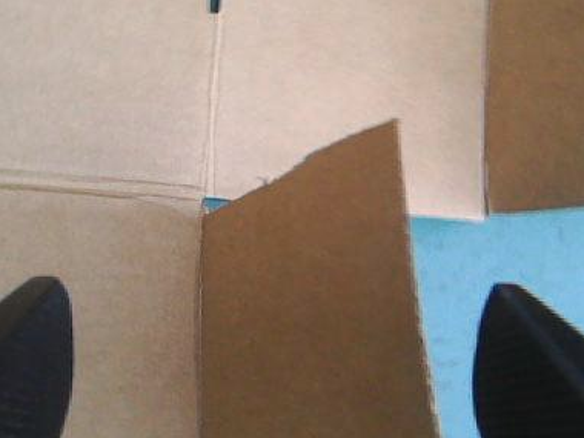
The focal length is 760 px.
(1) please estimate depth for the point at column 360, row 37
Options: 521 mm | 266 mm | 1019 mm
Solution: 266 mm
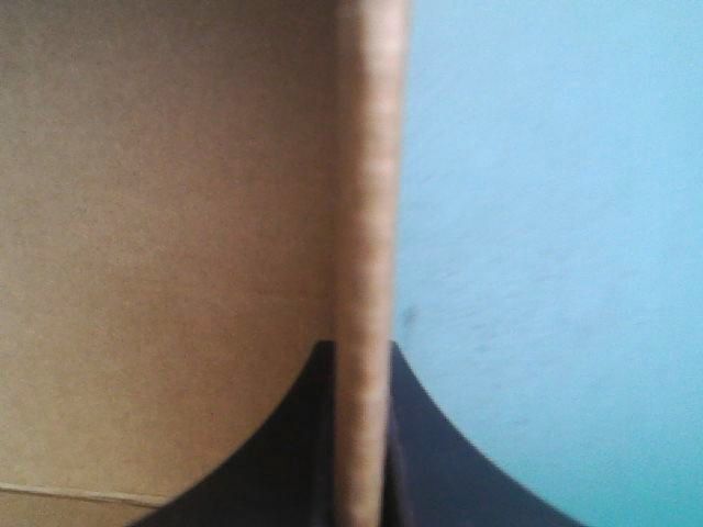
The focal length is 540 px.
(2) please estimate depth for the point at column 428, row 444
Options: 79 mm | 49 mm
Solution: 79 mm
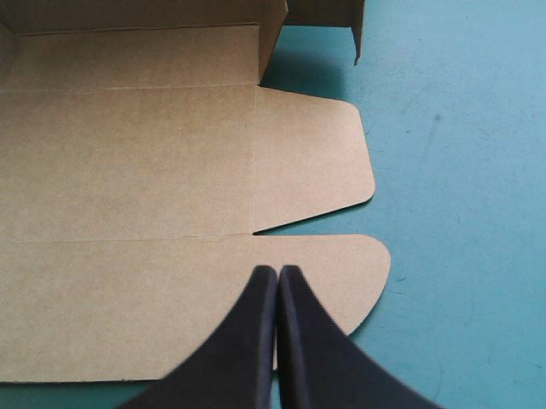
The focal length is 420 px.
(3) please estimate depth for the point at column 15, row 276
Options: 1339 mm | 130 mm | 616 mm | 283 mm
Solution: 283 mm
